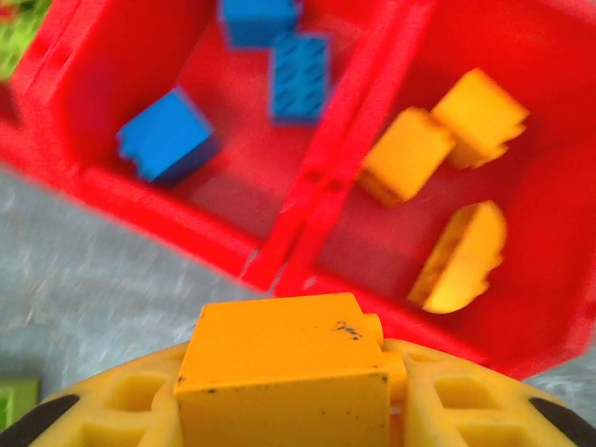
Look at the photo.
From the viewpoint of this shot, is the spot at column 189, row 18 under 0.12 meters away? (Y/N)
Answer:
N.
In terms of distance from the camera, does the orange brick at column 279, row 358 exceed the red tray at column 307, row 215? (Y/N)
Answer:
N.
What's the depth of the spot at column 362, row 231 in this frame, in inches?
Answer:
Around 9 inches.
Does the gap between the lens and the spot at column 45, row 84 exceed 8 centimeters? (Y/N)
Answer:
Y.
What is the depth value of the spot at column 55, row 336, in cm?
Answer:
Around 21 centimeters.
